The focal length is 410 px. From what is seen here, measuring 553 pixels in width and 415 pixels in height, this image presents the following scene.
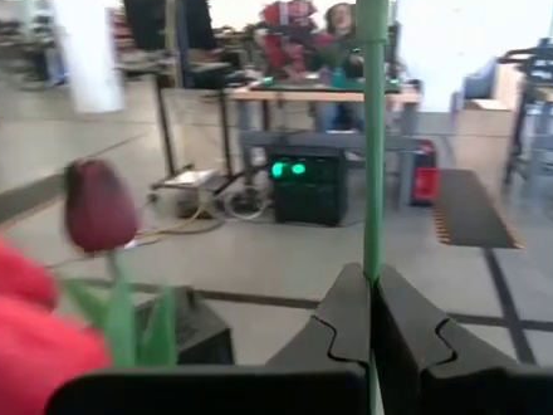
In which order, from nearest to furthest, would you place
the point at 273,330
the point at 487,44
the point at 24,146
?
the point at 273,330, the point at 487,44, the point at 24,146

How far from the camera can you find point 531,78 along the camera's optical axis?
9.068ft

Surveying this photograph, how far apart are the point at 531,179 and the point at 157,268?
2.558m

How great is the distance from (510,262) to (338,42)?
76.11 inches

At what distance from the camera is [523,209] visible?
2.773 m

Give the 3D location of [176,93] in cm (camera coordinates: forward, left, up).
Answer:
(301.4, 69.7, 80.8)

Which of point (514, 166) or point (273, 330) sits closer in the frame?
point (273, 330)

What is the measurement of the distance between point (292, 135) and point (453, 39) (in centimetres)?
177.0

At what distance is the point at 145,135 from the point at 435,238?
3.686 meters

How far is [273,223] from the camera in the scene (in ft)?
9.287

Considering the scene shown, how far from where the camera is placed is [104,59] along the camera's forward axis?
17.468ft

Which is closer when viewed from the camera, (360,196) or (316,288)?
(316,288)

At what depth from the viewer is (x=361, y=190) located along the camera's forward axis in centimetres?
323.5

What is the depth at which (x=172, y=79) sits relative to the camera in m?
2.837

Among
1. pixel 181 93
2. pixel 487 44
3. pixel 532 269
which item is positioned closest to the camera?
pixel 532 269

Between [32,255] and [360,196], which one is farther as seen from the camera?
[360,196]

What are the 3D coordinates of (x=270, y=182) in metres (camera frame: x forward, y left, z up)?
(2.824, 0.029, 0.167)

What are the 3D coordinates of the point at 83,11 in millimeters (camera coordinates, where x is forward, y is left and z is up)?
(5060, 2217, 2271)

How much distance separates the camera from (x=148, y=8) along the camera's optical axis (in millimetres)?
2688

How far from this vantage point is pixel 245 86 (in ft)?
9.628

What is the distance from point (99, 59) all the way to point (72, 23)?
45.5 centimetres

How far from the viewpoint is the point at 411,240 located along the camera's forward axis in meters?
2.461

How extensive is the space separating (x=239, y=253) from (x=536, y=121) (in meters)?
2.195
